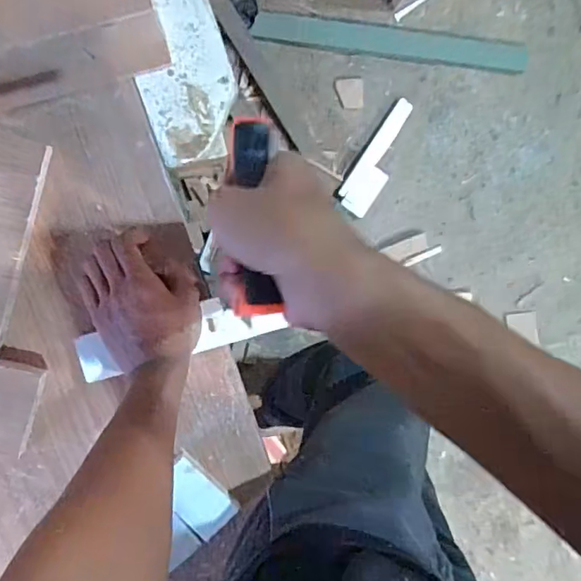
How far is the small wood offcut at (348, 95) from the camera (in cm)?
123.9
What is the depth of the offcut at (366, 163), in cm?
123.4
